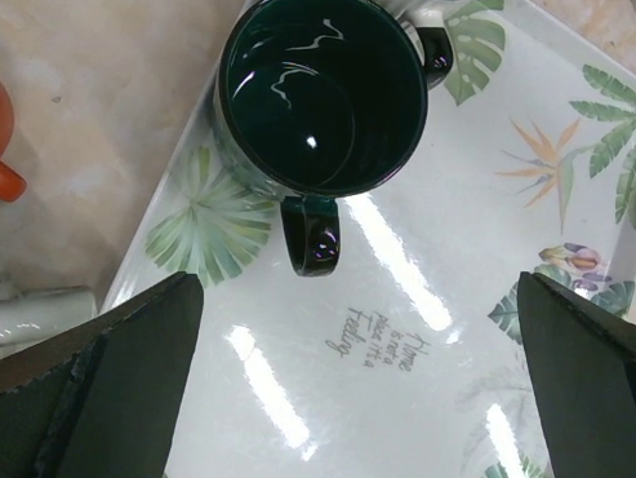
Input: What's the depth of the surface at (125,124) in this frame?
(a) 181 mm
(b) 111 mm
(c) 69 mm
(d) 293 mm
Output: d
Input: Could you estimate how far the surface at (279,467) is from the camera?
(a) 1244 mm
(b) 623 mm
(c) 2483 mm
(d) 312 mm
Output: d
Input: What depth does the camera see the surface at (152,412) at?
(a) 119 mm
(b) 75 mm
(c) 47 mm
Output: a
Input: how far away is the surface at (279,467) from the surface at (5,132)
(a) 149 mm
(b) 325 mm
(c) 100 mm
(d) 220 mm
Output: d
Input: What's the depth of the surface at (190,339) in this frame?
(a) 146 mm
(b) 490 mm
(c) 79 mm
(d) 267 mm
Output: a
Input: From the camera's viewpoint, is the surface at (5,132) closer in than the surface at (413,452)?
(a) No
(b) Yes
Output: b
